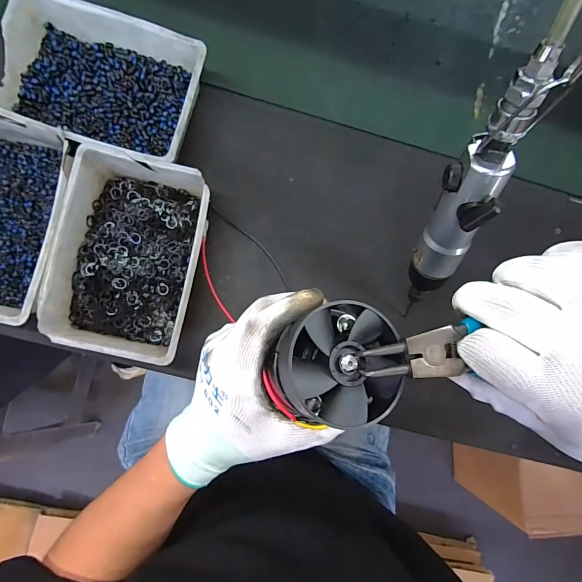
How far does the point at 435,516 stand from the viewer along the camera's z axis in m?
1.164

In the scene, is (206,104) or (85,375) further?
(85,375)

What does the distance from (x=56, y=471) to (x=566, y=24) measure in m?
1.480

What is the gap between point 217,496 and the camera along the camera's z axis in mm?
384

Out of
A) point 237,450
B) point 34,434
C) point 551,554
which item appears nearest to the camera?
point 237,450

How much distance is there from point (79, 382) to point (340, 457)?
0.784m

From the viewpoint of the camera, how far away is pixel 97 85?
1.398ft

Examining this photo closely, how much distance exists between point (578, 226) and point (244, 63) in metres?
0.485

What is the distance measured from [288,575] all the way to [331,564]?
0.039 m

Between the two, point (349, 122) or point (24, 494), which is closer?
point (349, 122)

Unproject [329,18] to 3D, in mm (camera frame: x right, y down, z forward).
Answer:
(51, -360, 487)

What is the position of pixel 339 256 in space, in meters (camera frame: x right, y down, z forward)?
(0.059, -0.041, 0.429)

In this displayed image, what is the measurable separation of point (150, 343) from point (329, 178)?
28.9 centimetres

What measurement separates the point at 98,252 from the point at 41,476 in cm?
111.6

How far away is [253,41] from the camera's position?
1.535ft

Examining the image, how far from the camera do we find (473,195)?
0.853 feet

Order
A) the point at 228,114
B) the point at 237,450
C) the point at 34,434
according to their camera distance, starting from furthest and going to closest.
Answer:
the point at 34,434 → the point at 228,114 → the point at 237,450

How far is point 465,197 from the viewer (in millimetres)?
265

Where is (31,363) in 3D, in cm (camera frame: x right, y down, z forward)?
(-47.5, 13.5, 64.3)

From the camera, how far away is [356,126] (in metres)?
0.447

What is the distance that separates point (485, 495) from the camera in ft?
3.236

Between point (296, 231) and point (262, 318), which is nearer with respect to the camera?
point (262, 318)

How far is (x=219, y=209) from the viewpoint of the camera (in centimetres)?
42.9
